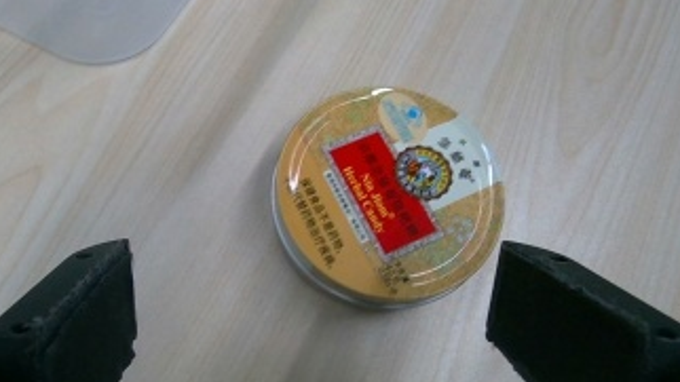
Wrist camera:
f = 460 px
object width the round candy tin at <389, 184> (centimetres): 7.1
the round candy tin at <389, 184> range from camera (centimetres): 14.0
